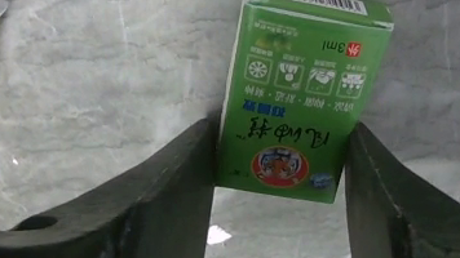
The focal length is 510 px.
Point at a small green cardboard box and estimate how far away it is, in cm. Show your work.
Location: (309, 49)
Endpoints: (227, 81), (363, 106)
Span in the image = √((363 - 227)² + (106 - 81)²) = 138 px
Physical span ≈ 3.4 cm
Distance = focal length · physical span / span in the image = 510 · 3.4 / 138 = 12.6 cm
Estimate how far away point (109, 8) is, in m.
0.130
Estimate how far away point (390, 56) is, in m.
0.138
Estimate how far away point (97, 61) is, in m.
0.139
